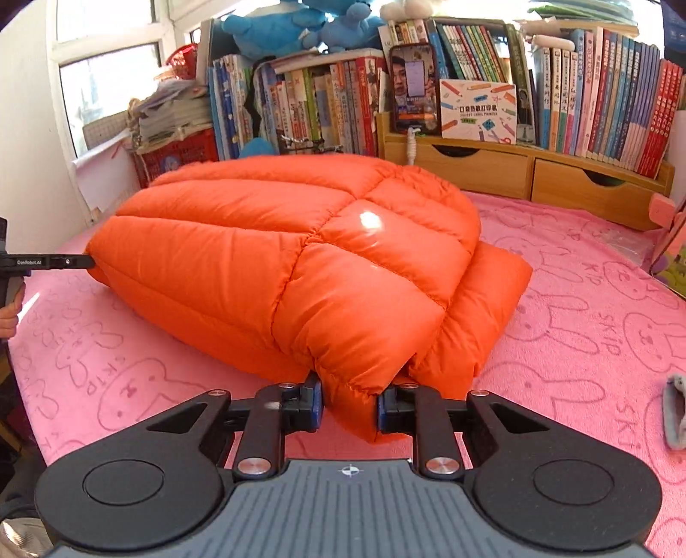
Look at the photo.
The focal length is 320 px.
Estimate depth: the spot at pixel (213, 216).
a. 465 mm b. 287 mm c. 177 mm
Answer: c.
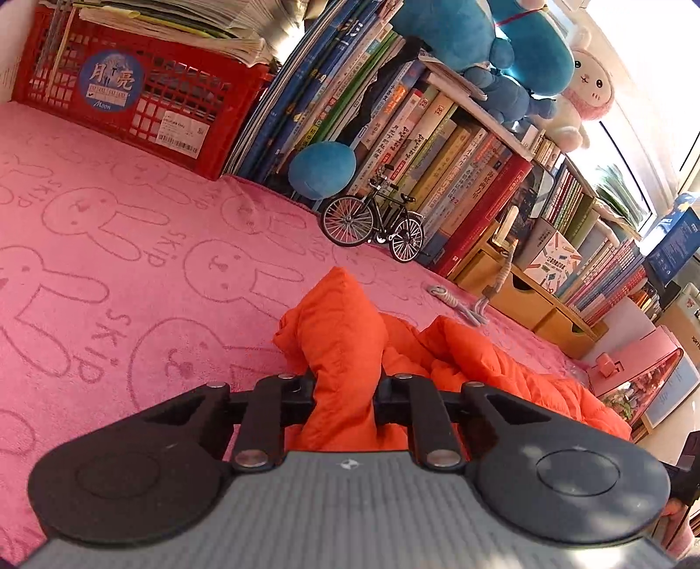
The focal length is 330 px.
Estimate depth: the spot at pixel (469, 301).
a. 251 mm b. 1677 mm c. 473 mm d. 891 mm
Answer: c.
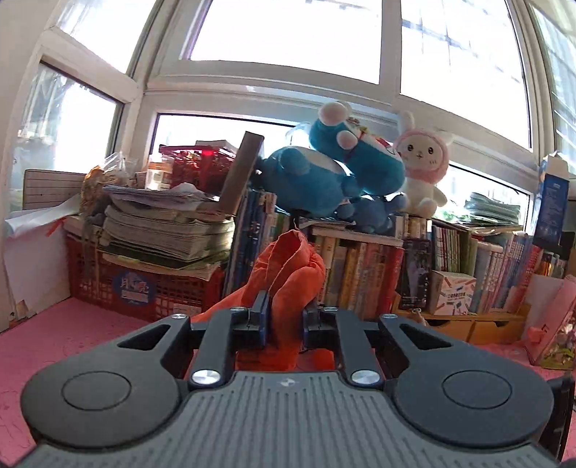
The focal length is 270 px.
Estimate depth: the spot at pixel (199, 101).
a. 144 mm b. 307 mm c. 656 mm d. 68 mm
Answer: c.
